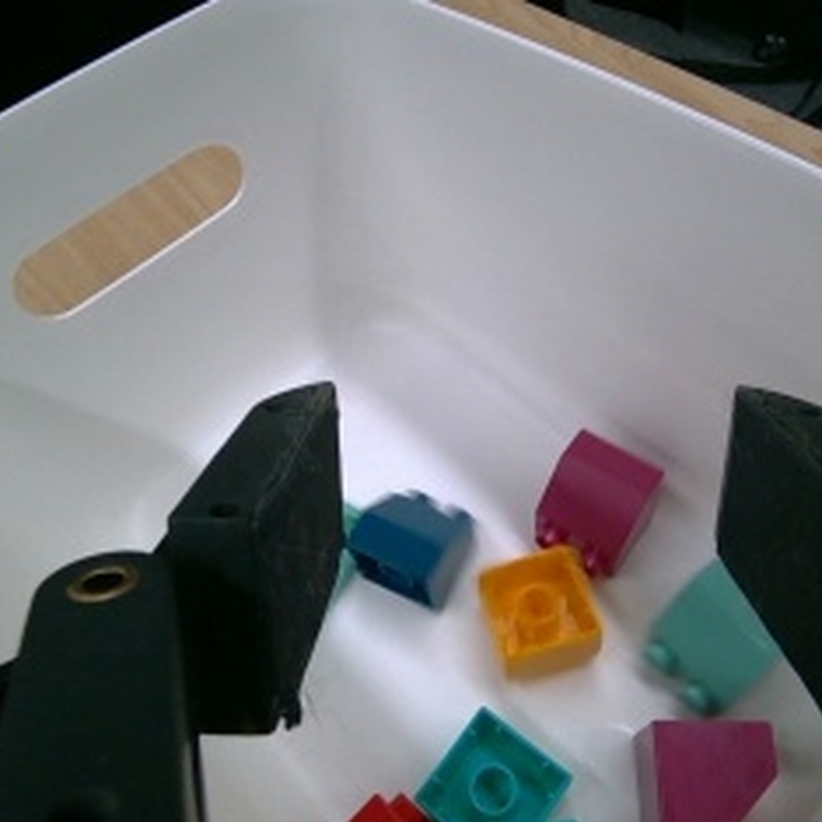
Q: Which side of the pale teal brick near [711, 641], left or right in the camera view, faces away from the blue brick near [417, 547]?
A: Right
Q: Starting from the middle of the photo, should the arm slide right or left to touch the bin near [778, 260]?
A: Right
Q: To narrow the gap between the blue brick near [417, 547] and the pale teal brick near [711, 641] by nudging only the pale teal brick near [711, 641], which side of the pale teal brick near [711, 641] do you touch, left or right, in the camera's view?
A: Right
